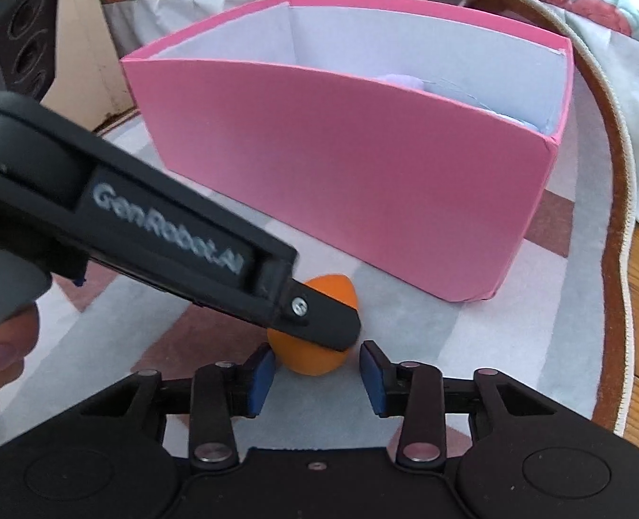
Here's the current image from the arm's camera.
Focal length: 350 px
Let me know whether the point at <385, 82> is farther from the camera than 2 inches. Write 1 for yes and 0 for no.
1
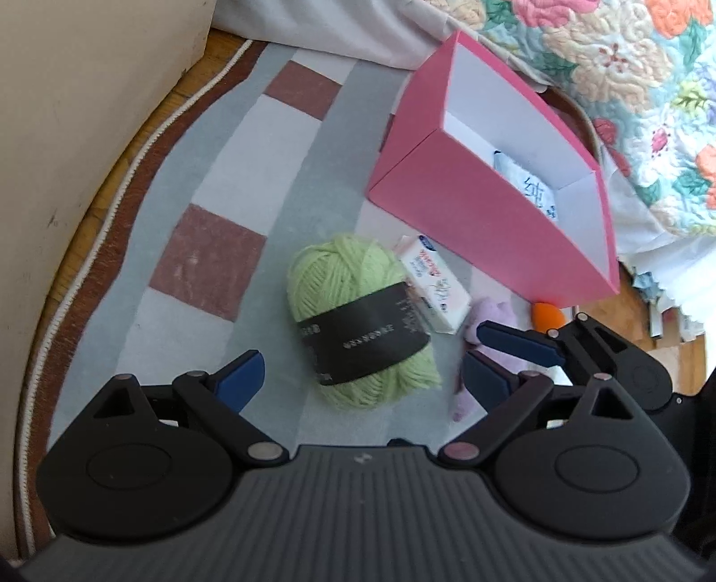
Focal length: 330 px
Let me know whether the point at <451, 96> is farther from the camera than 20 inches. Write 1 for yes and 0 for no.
0
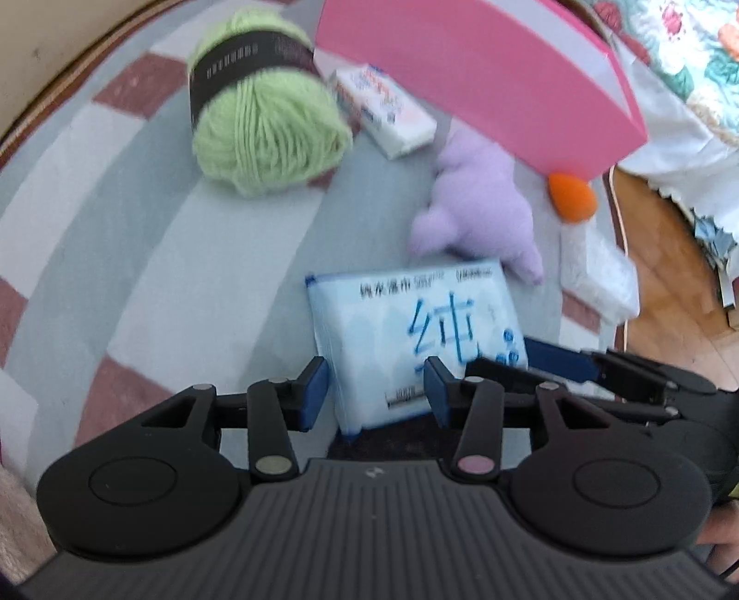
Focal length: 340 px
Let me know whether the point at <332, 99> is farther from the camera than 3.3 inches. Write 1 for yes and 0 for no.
1
